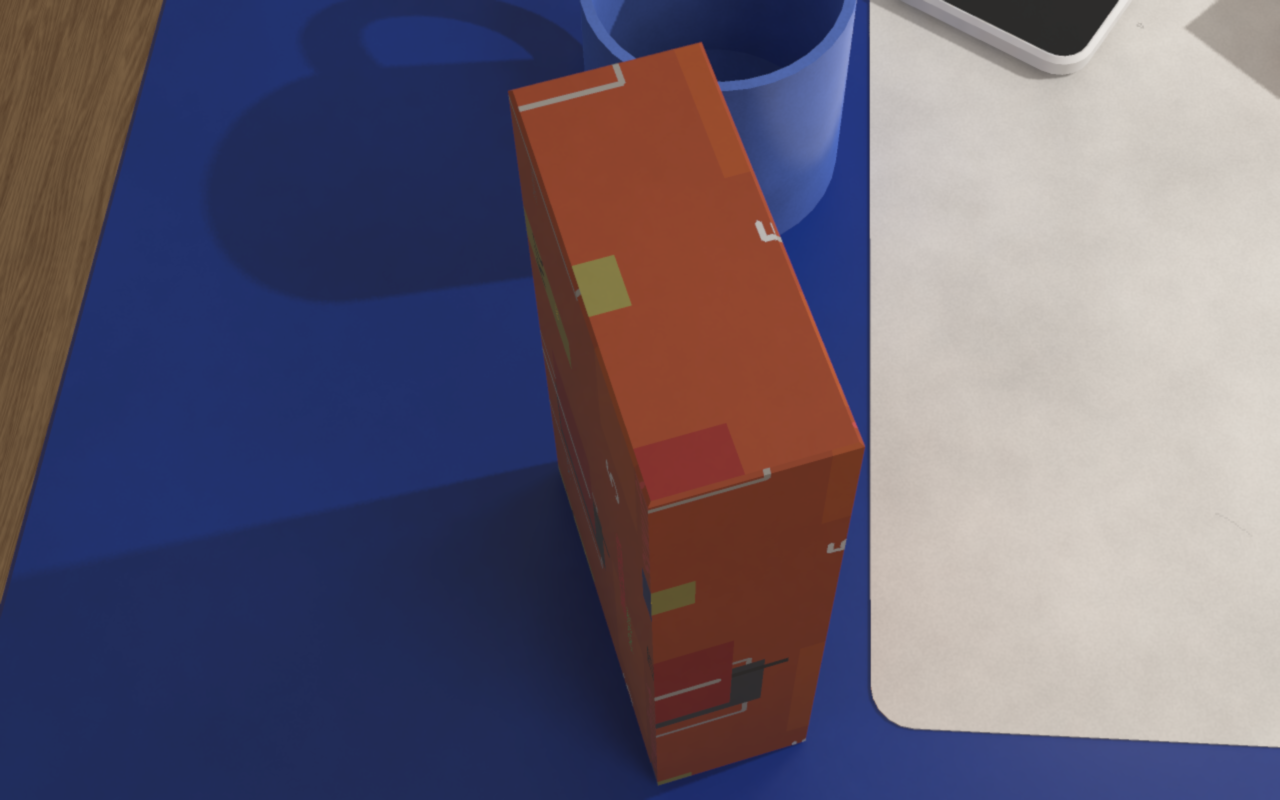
Input: what depth is the surface at (857, 251) at
Give it in millimetres. A rough figure will do.
Output: about 535 mm
Input: Please give distance of the surface at (634, 132) from the box @ (686, 404). Give it in millimetres. A rough figure will do.
Output: about 60 mm
Input: Find the distance between the box @ (686, 404) and the camera. Give it in millimetres. A rough figure will do.
Output: about 319 mm
Input: Depth to the surface at (701, 65), please. Give it in millimetres. A rough figure will do.
Output: about 354 mm
Input: Estimate the camera's range to the surface at (761, 433). Give it in millimetres. A rough figure will do.
Output: about 316 mm
Input: Compute the depth of the surface at (696, 533) in camera coordinates. Give it in millimetres. A rough figure will do.
Output: about 327 mm
Input: What's the distance to the surface at (670, 569) from the camera position, in millimetres? A rough figure will do.
Output: about 338 mm
Input: Give me the depth of the surface at (715, 100). Give it in millimetres. A rough figure will do.
Output: about 350 mm
